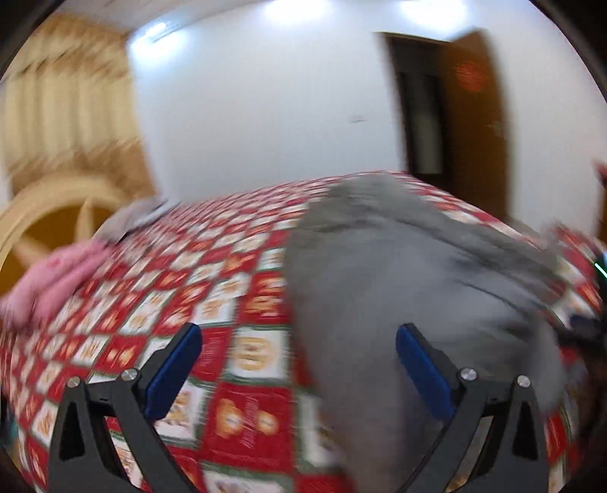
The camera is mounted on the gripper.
> Where in the image do you see a red patchwork bedspread, and how far from the camera (in m)?
(171, 288), 0.47 m
